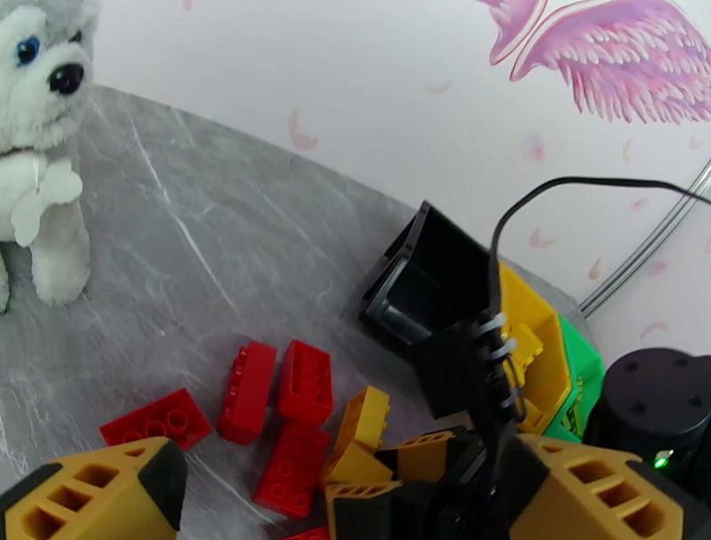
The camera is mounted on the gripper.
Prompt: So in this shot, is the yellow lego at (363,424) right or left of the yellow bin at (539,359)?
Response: left

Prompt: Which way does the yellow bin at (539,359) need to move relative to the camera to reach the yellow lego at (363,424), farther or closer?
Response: closer

